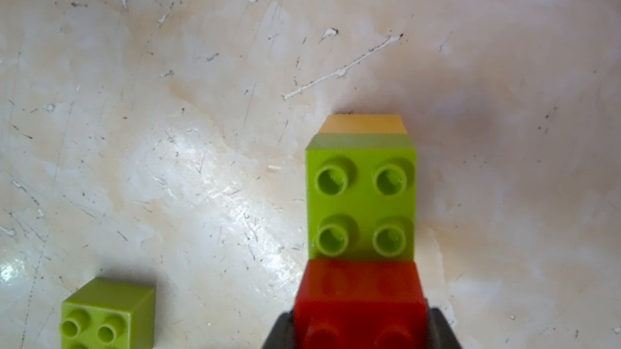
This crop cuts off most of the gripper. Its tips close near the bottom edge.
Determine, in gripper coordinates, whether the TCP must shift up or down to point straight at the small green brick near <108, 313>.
down

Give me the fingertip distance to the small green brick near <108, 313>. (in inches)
5.1

